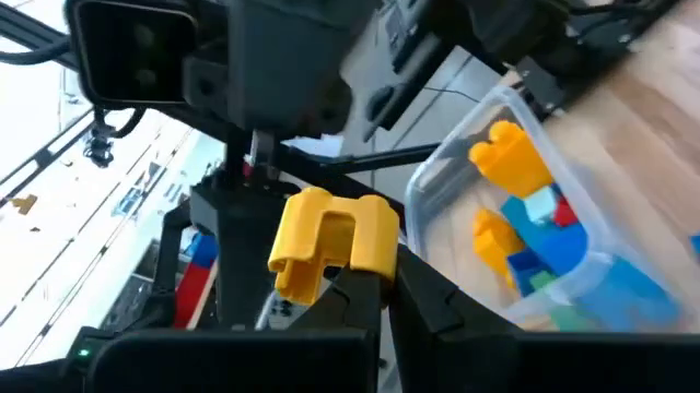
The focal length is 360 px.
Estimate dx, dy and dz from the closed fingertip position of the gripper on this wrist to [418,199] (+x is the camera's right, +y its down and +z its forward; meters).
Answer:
(0.081, -0.017, 0.368)

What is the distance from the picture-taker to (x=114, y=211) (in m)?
4.306

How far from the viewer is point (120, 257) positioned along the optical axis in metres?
4.326

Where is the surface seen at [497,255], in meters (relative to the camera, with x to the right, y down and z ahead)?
(0.174, 0.069, 0.420)

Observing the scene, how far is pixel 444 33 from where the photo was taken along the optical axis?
0.871 metres

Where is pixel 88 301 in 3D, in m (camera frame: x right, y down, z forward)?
(-2.996, 1.188, 4.023)

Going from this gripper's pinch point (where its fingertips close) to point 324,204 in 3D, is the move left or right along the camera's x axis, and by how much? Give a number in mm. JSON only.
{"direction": "left", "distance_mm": 18}

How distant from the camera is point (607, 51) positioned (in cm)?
44.3

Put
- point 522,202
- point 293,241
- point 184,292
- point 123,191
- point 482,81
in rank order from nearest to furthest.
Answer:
point 293,241
point 522,202
point 482,81
point 184,292
point 123,191

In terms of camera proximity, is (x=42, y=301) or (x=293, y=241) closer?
(x=293, y=241)

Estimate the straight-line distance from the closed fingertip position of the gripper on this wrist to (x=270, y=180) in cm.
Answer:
10.1

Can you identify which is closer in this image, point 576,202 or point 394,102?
point 576,202

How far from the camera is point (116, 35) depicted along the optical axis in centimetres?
14.5

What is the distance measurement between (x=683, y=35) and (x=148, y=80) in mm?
528

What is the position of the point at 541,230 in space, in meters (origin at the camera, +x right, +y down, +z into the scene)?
(0.214, 0.037, 0.394)

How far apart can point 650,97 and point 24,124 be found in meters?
4.082

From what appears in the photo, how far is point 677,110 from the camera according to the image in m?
0.360

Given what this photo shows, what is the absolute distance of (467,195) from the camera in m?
0.615

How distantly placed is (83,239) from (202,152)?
6.299ft

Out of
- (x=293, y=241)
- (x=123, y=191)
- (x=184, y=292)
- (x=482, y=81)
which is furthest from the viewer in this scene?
(x=123, y=191)

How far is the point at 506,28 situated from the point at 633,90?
164 mm

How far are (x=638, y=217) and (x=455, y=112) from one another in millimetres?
2227

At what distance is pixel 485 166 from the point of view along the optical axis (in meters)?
0.409

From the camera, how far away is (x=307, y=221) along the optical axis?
9.8 cm

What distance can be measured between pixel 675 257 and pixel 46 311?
498.8 cm

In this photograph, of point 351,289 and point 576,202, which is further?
point 576,202

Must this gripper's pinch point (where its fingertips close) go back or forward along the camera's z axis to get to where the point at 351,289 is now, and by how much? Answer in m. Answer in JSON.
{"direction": "back", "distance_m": 0.035}
